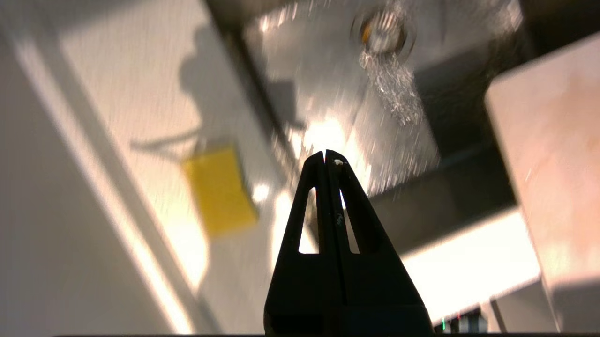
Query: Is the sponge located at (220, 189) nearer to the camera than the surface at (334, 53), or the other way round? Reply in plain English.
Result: That's the sponge located at (220, 189).
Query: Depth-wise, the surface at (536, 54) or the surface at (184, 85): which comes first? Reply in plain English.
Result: It's the surface at (184, 85).
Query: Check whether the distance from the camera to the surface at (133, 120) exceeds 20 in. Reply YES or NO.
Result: NO
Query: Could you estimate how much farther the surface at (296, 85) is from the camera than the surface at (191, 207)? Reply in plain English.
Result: Approximately 9 in.
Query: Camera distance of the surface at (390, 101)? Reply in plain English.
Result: Estimated at 23 in.
